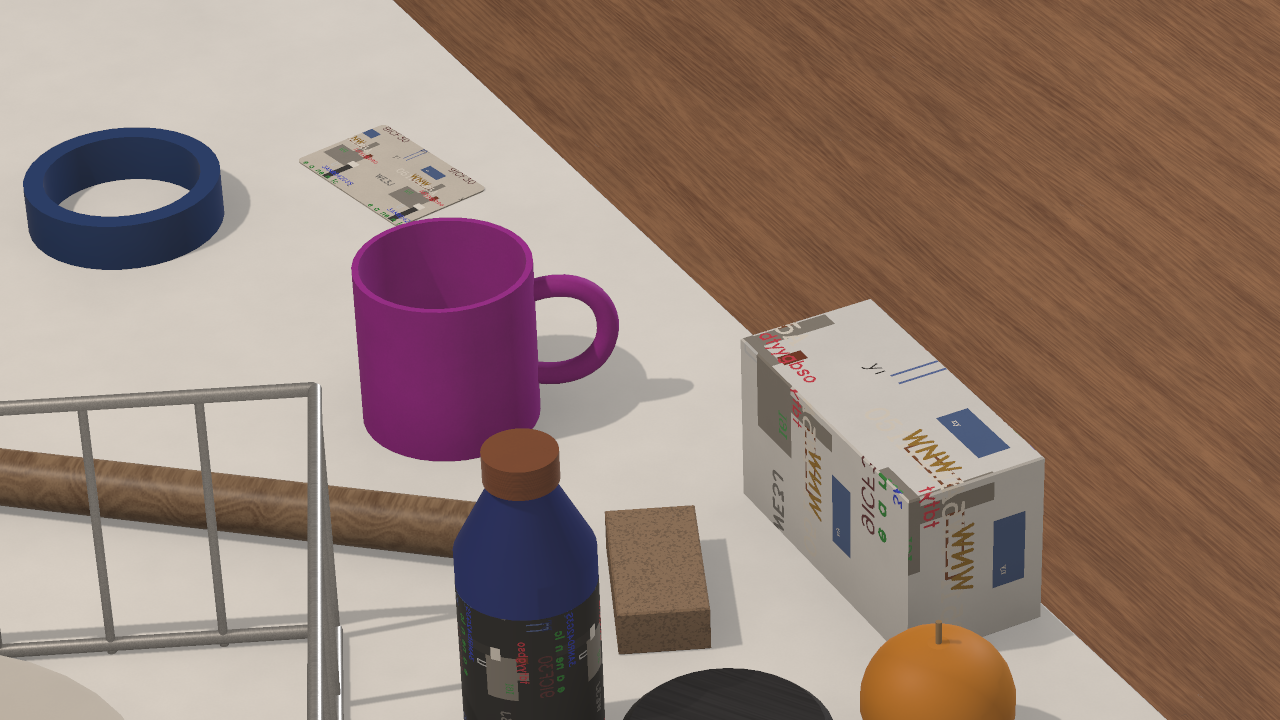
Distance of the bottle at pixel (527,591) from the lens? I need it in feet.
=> 5.1 ft.
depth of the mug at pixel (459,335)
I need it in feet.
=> 5.9 ft.
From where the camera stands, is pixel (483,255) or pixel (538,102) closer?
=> Pixel (483,255).
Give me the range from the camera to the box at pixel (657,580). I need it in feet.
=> 5.6 ft.
